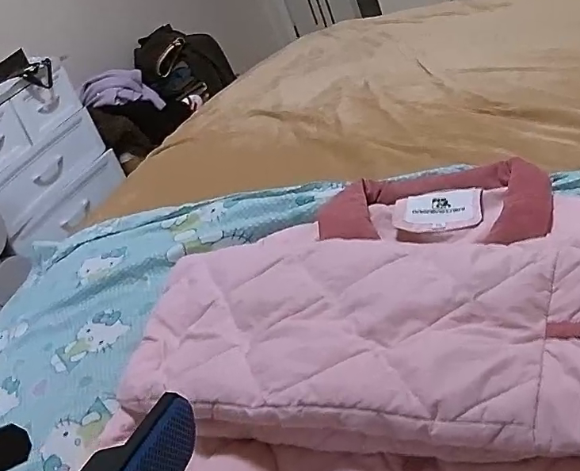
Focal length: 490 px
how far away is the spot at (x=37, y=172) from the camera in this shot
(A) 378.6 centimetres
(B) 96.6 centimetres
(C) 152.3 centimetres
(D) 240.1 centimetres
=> (C) 152.3 centimetres
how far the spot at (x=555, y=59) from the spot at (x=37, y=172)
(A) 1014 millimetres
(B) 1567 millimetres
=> (B) 1567 millimetres
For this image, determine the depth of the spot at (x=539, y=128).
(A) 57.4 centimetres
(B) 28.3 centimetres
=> (A) 57.4 centimetres
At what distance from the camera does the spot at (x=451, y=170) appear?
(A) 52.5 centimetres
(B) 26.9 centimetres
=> (A) 52.5 centimetres
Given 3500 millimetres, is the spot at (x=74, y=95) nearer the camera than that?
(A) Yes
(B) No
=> (A) Yes
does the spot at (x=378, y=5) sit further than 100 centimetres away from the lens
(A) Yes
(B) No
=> (A) Yes
